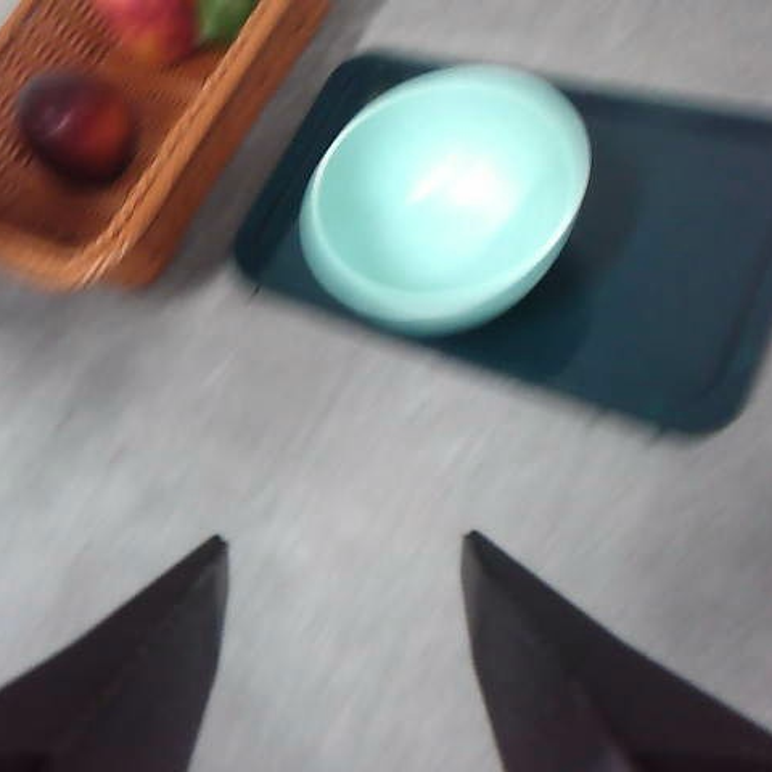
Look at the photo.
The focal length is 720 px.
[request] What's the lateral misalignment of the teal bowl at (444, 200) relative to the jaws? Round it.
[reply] Right: 5 centimeters.
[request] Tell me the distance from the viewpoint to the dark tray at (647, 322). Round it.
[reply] 32 centimeters.
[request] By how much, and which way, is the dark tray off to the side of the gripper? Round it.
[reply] Right: 13 centimeters.
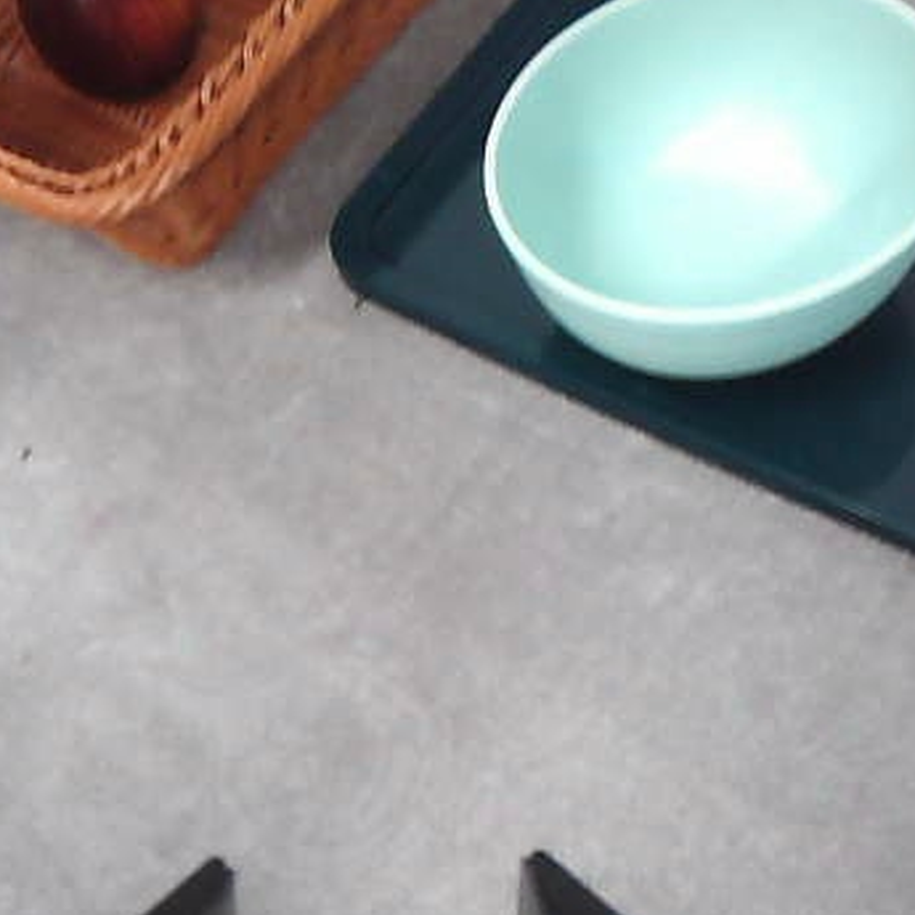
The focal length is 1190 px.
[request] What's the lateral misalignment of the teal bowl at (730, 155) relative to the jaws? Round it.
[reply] Right: 11 centimeters.
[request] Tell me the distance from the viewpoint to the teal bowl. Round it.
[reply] 36 centimeters.
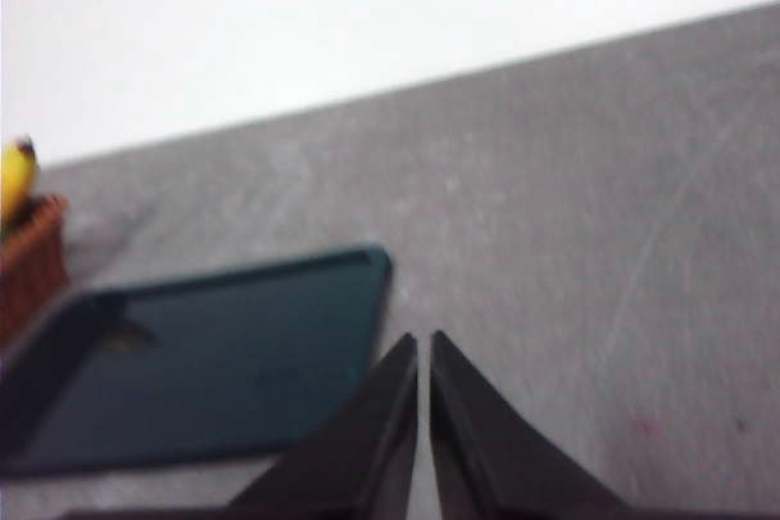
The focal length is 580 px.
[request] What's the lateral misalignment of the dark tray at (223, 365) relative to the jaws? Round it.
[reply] Left: 12 centimeters.
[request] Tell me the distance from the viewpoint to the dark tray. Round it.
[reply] 35 centimeters.
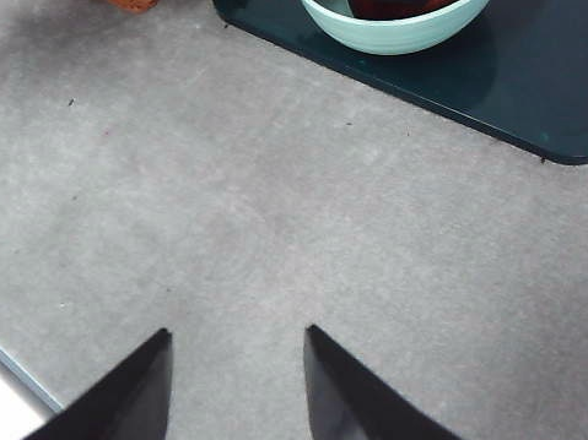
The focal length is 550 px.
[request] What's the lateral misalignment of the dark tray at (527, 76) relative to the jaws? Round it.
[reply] Right: 16 centimeters.
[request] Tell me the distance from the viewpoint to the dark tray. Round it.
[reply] 30 centimeters.
